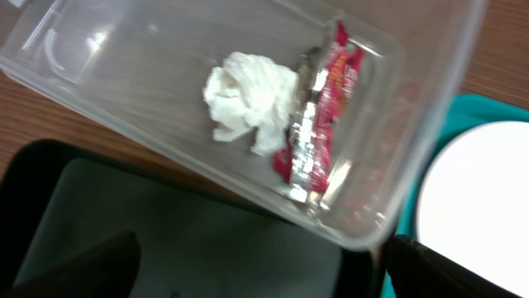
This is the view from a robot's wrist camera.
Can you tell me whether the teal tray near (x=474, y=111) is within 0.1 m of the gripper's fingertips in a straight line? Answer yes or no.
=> No.
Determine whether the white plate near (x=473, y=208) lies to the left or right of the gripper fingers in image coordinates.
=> right
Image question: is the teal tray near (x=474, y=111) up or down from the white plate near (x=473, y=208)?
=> up
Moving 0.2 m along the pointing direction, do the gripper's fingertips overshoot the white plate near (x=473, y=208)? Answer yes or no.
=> Yes.
